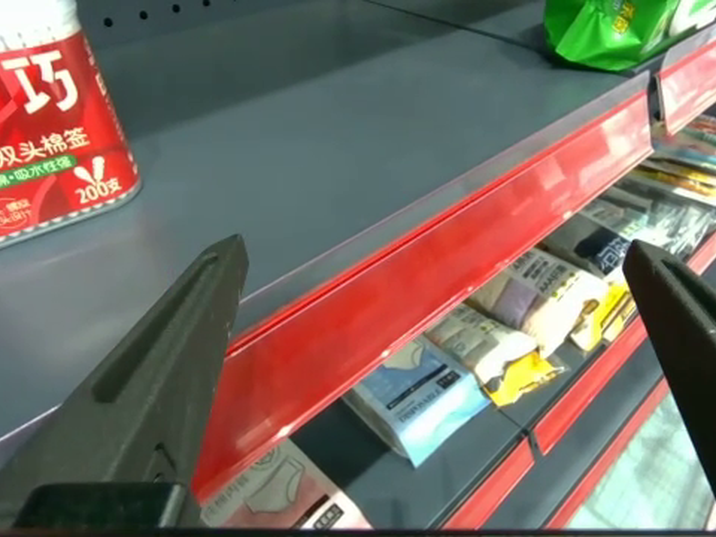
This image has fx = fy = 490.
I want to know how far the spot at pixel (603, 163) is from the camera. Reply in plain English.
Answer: I'd estimate 26.5 cm.
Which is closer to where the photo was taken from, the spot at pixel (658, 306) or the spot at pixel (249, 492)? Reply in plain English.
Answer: The spot at pixel (658, 306) is the nearer one.
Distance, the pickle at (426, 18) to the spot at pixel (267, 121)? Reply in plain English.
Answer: I can't spot any pickle.
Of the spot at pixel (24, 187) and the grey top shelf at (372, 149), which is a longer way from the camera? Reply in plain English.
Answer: The farther one is the grey top shelf at (372, 149).
